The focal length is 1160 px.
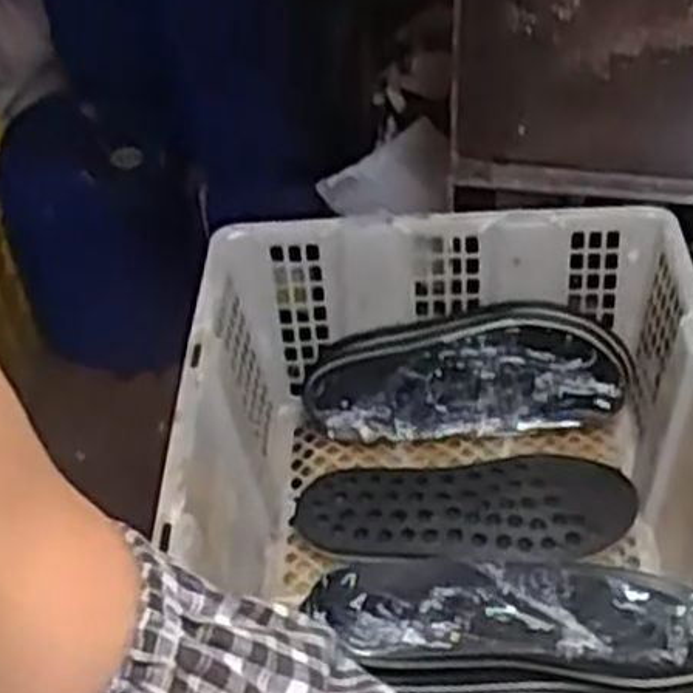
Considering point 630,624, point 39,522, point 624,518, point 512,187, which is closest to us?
point 39,522

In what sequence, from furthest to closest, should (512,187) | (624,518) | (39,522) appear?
(512,187)
(624,518)
(39,522)

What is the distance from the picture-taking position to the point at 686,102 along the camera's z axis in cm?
87.7

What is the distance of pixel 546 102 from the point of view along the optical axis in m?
0.897

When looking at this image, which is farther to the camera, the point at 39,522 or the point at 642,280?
the point at 642,280

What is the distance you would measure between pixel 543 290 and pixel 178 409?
1.054 ft

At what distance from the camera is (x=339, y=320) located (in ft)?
3.083

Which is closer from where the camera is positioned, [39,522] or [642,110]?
[39,522]

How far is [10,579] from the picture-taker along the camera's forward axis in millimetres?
278

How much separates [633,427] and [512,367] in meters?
0.108

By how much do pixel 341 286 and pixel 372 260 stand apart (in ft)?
0.110

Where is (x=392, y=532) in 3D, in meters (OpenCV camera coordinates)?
(0.033, 0.135, 0.831)

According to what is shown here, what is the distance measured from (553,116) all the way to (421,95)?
1.584 ft

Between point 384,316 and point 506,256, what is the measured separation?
4.28 inches

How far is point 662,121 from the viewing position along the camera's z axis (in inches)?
35.21

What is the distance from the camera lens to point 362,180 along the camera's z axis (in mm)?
1100

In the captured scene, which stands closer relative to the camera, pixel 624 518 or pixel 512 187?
pixel 624 518

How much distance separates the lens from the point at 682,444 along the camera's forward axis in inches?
31.07

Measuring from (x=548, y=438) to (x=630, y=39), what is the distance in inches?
11.92

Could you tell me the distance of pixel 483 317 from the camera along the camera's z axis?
2.946ft

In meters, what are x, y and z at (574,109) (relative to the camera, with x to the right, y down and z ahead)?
(0.174, -0.178, 0.897)

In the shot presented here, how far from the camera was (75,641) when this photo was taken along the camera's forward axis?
29.3 cm

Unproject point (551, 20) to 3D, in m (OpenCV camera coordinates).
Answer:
(0.151, -0.235, 0.876)
